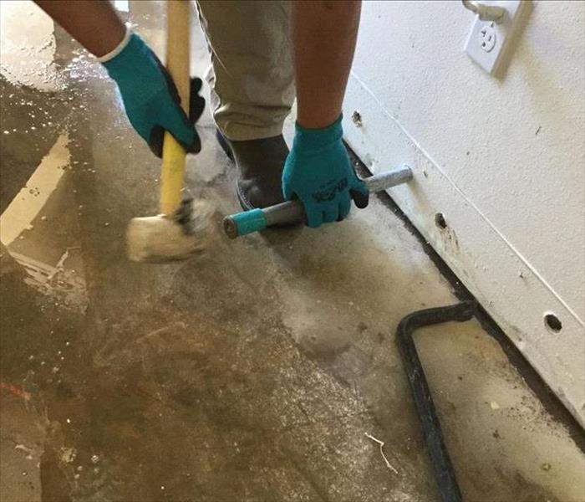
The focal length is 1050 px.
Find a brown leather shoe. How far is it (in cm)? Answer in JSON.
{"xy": [257, 169], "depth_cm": 198.8}
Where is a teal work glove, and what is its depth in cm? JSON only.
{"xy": [154, 97], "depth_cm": 160.1}
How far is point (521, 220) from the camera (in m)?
1.754
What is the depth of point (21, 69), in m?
2.278
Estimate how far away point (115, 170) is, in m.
2.082
